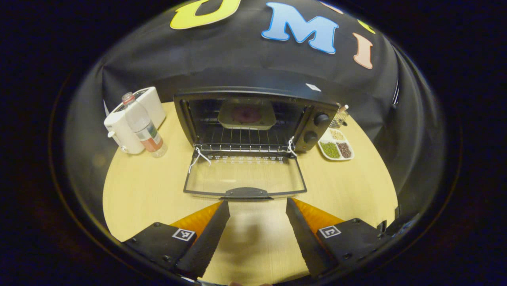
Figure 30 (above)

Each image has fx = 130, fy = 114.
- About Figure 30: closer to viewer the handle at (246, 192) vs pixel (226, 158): The handle at (246, 192).
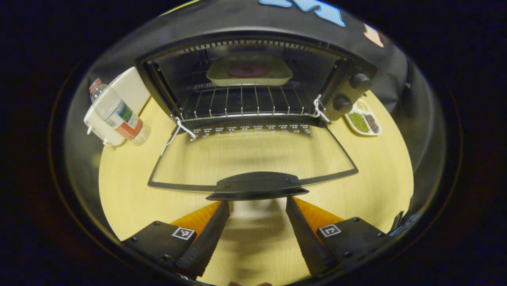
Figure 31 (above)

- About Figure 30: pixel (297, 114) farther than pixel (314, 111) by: 5 cm.
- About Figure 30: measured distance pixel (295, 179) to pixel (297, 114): 18 cm.
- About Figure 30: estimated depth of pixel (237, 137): 35 cm.
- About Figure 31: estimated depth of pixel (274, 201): 18 cm.
